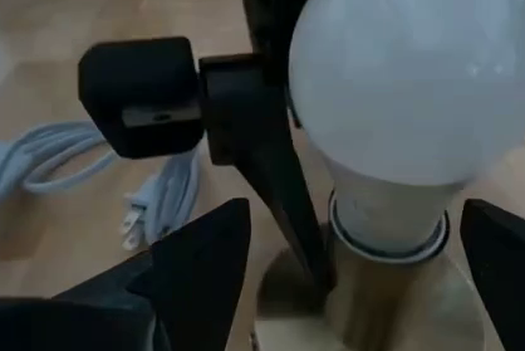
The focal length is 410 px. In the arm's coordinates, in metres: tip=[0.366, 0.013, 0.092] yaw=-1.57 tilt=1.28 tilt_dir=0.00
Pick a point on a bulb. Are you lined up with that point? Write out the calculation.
Bulb: pixel (421, 68)
Where the gripper would land if lowered vertically: (355, 215)
Offset right in the image ≈ 0.009 m
Offset up in the image ≈ -0.003 m
Image right, in the arm's axes = (cos(yaw), sin(yaw)) = (cos(-1.57), sin(-1.57)) = (0.001, -1.000)
Image up, in the arm's axes = (-sin(yaw), cos(yaw)) = (1.000, 0.001)
Move = offset right * image right + offset up * image up = 0.009 * (0.001, -1.000) + (-0.003) * (1.000, 0.001) = (-0.003, -0.009) m
New position = tip + move = (0.366, 0.013) + (-0.003, -0.009) = (0.363, 0.004) m
Distance to move = sqrt((-0.003)^2 + (-0.009)^2) = 0.009 m
Lined up (within 0.02 m)? 0.009 < 0.02, so yes
